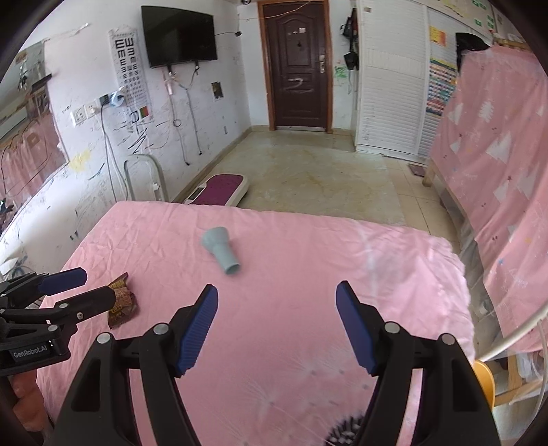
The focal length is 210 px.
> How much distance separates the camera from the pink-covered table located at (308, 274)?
19.8 cm or so.
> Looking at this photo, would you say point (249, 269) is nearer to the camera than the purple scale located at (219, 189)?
Yes.
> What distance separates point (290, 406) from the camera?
11.4 cm or so.
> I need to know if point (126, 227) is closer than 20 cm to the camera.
No.
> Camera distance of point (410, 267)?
It's 18.4 cm away.
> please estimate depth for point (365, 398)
Depth: 10.9 cm.
